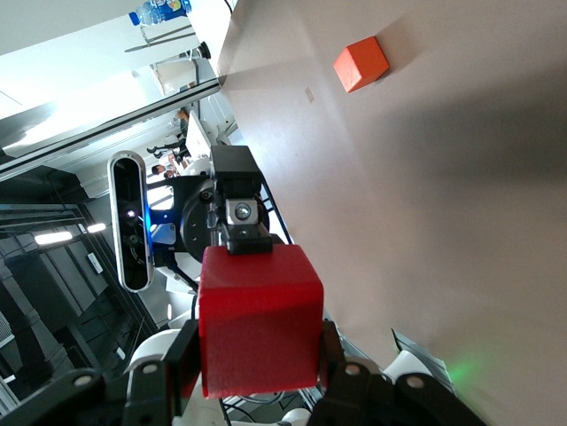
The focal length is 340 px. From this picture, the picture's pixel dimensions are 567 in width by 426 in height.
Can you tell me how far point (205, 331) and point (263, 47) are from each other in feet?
2.58

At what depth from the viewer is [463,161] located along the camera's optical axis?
16.43 inches

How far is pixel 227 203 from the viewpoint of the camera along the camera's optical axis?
0.612 feet

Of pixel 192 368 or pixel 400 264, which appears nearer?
pixel 192 368

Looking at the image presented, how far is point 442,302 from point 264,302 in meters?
0.56

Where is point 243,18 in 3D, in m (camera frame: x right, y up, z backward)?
(-0.102, 0.471, -0.818)

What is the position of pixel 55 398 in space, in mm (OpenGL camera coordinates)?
(-67, -54, -99)

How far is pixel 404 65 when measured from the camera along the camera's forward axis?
0.43 meters

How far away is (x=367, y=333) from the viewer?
3.428ft

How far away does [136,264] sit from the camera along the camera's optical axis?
301 millimetres

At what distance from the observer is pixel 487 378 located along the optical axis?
1.907 feet

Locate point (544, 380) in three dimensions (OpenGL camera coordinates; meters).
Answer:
(0.355, -0.228, -0.467)

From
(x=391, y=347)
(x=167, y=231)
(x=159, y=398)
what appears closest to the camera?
(x=159, y=398)

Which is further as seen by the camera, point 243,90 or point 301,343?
point 243,90

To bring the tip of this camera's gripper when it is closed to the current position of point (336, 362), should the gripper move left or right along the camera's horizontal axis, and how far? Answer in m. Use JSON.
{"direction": "right", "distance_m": 0.029}

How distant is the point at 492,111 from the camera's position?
35.5 cm

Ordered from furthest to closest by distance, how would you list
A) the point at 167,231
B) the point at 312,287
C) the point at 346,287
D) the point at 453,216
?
the point at 346,287, the point at 453,216, the point at 167,231, the point at 312,287

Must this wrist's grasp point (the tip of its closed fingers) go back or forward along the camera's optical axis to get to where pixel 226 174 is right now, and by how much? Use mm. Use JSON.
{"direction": "forward", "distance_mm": 26}

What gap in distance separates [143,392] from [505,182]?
408mm

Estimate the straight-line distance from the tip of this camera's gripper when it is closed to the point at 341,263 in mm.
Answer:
822

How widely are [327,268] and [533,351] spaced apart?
67.7 cm

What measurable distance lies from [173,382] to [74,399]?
0.03 metres

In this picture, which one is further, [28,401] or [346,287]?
[346,287]

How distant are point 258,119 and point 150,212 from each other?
0.81 metres

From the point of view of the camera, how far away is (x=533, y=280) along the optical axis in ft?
1.33

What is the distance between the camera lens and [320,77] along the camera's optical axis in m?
0.63

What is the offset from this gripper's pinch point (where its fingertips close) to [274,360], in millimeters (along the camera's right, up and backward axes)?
(6, -1, 22)
